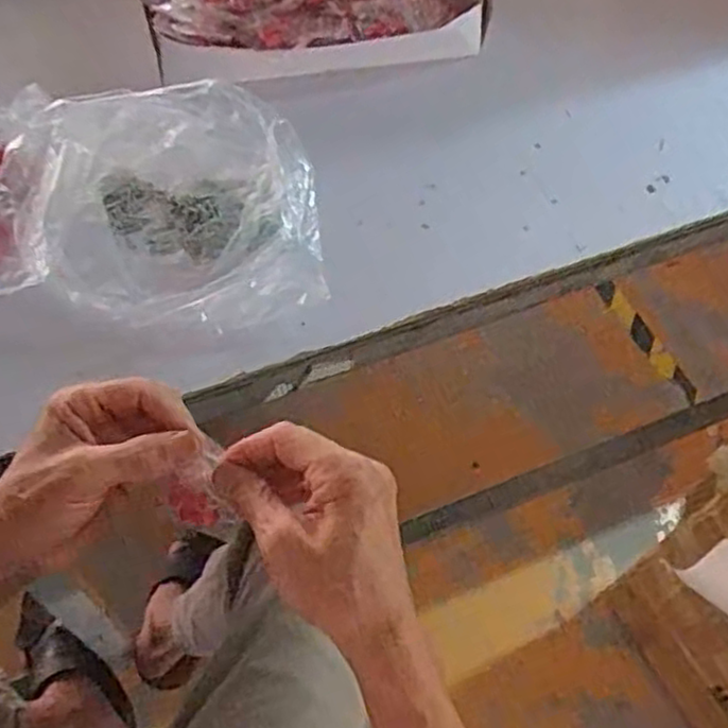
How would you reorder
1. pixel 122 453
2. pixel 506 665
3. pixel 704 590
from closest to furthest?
pixel 122 453
pixel 704 590
pixel 506 665

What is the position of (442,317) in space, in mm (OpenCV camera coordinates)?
(65, -39, 638)

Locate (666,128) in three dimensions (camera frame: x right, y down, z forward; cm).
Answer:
(30.7, -23.8, 77.4)

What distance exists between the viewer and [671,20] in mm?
1132

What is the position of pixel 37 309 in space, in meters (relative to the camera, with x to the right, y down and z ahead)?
(-0.257, -0.043, 0.591)

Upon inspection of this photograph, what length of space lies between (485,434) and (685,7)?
0.748 meters

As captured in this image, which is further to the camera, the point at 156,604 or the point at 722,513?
the point at 156,604

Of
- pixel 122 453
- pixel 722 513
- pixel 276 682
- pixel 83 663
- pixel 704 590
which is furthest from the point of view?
pixel 83 663

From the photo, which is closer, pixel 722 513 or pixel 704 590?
pixel 704 590

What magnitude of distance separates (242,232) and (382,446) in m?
0.756

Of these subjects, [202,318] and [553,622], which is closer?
[202,318]

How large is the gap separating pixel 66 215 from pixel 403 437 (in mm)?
801

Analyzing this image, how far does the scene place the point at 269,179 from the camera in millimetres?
650

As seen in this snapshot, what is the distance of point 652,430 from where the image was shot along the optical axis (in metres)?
1.344

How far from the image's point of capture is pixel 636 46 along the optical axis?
45.26 inches

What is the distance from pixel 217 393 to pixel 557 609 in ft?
3.007

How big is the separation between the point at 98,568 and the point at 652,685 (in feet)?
2.807

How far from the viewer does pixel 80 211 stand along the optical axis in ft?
2.199

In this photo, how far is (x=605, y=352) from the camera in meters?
1.732

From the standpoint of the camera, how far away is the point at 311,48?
2.502 ft

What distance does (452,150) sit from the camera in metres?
0.753

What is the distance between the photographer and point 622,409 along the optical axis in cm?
153.1

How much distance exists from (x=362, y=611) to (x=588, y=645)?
1006 millimetres
